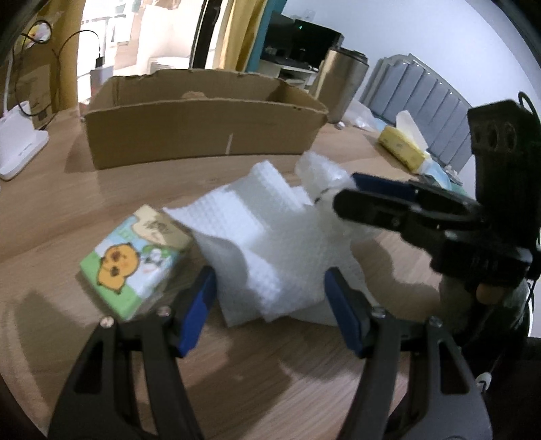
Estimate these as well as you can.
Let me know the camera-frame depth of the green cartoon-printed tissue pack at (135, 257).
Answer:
About 9.5 cm
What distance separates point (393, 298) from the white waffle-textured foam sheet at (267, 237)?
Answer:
About 13.2 cm
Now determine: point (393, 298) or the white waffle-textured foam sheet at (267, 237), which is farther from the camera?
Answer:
Point (393, 298)
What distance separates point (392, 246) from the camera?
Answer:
About 19.7 cm
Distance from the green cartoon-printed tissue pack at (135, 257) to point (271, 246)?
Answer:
About 7.9 cm
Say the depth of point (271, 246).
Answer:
About 12.3 cm
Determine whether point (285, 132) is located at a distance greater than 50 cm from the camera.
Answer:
No
